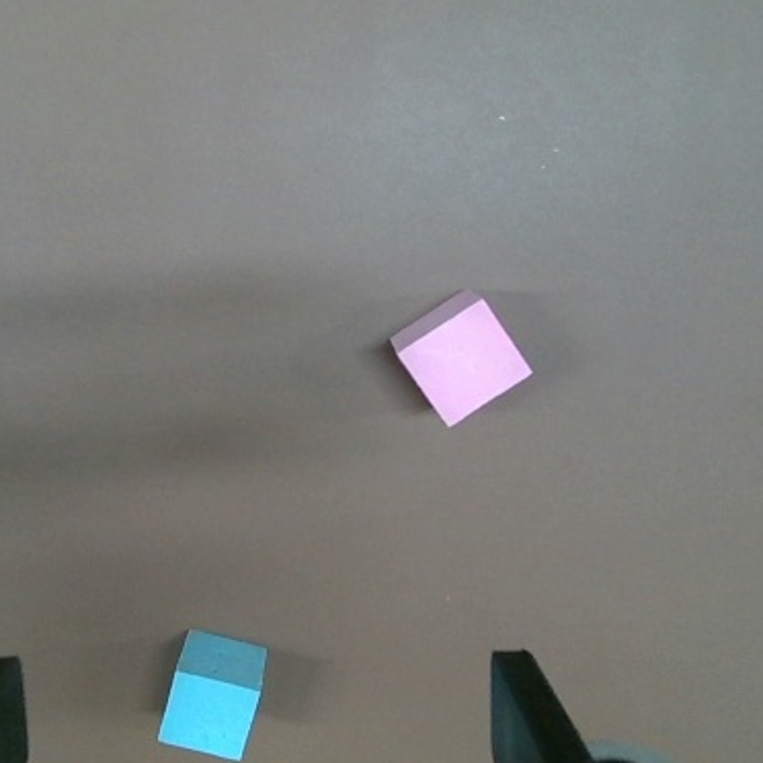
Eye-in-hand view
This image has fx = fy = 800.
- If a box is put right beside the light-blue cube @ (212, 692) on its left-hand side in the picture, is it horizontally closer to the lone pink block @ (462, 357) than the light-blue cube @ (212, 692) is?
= no
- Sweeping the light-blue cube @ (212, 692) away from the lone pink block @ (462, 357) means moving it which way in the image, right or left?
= left
